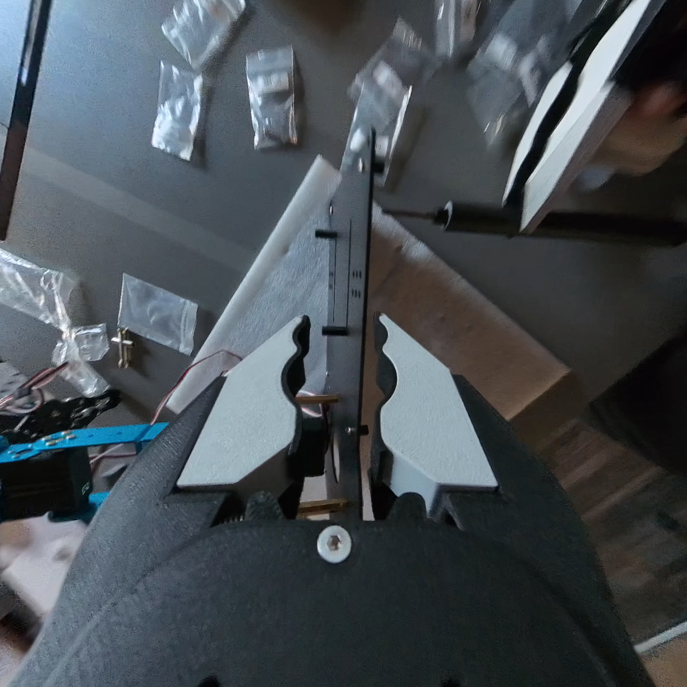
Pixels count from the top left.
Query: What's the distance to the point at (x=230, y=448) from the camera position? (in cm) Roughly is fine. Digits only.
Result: 7
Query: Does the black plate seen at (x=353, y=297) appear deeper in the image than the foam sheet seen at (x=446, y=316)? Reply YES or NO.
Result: NO
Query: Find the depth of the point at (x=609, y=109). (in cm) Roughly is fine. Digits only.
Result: 14
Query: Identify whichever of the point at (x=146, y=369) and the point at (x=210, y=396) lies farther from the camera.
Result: point at (x=146, y=369)
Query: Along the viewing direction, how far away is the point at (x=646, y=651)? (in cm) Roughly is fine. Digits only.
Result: 154
